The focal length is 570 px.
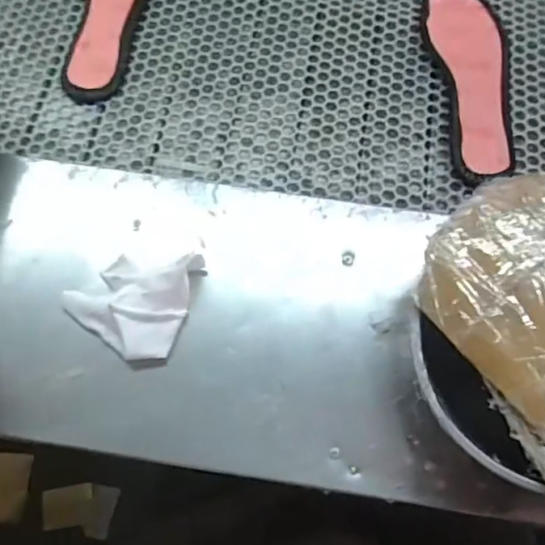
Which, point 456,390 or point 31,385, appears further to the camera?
point 31,385

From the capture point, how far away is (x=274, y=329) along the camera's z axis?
45.9 cm

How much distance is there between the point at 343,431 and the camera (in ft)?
1.418

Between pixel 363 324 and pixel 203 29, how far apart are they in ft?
1.234

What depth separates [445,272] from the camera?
40.4 cm

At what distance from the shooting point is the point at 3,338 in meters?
0.461

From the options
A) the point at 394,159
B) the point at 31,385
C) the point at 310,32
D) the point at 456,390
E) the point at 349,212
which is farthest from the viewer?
the point at 310,32

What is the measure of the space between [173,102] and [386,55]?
0.760 feet

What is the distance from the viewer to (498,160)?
533mm

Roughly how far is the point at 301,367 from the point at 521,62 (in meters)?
0.412

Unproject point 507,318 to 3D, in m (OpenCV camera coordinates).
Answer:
(0.161, 0.031, 0.386)

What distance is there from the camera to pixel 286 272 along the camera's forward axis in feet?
1.577

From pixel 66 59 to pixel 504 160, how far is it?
0.458m

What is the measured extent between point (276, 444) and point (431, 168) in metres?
0.303

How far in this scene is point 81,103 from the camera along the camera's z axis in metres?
0.582

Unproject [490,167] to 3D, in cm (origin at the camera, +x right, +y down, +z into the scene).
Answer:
(20.5, -9.8, 52.9)

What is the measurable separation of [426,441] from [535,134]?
33.3 centimetres

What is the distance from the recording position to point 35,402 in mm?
443

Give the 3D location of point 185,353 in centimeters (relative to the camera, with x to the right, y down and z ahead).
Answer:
(-7.0, 6.5, 45.6)

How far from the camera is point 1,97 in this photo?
0.585 metres

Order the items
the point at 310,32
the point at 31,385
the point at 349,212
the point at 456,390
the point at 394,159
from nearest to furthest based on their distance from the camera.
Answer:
the point at 456,390 < the point at 31,385 < the point at 349,212 < the point at 394,159 < the point at 310,32

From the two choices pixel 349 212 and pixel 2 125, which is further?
pixel 2 125

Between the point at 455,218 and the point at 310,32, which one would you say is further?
the point at 310,32
